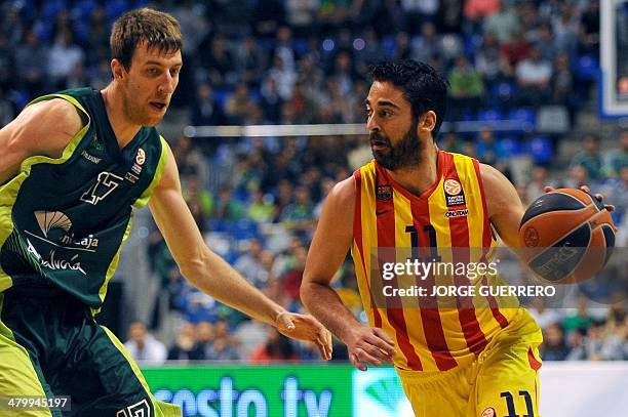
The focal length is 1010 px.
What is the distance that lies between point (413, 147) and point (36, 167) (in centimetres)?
173

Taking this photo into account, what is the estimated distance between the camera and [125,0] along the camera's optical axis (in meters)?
17.3

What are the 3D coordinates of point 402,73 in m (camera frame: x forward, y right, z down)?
(4.75, 0.42, -0.64)

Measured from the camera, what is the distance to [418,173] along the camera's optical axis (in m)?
4.82

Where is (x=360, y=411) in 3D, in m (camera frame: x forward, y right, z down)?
(6.88, 0.32, 1.39)

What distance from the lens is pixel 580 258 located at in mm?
4672

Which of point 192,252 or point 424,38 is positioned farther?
point 424,38

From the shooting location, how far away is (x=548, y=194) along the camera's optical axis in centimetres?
472

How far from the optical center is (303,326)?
4.61 metres

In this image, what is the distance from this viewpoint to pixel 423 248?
477 centimetres

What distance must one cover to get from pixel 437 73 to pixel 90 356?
2.15 meters

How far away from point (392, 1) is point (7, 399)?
1348 centimetres

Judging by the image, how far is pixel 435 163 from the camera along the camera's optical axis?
4.89m

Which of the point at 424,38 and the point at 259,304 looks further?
the point at 424,38

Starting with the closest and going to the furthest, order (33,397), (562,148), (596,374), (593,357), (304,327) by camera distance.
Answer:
(33,397) → (304,327) → (596,374) → (593,357) → (562,148)

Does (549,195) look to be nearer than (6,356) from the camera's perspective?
No

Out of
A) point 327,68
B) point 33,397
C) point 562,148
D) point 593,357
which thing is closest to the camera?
point 33,397

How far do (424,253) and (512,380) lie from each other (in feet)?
2.39

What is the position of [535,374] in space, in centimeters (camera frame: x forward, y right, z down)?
(458, 100, 75)

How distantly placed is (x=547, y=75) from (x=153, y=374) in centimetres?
920

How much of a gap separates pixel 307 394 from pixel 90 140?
10.4 feet

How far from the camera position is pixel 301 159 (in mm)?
13109

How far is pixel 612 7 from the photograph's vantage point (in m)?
10.8
